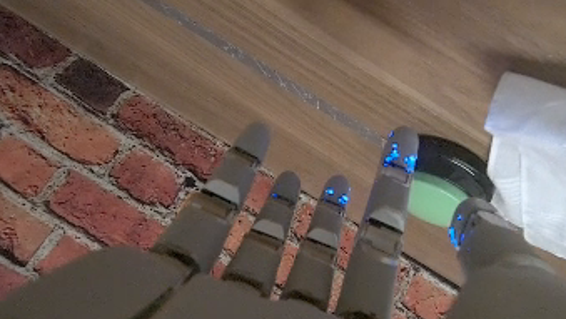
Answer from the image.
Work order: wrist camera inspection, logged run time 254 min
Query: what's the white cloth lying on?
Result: the wooden surface
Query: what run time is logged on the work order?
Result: 254 min
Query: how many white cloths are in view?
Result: one
Query: How far does the spot seen at <436, 199> lie from the point of view of this shot? Use centimetres.
Result: 27.0 centimetres
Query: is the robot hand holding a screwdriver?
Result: no
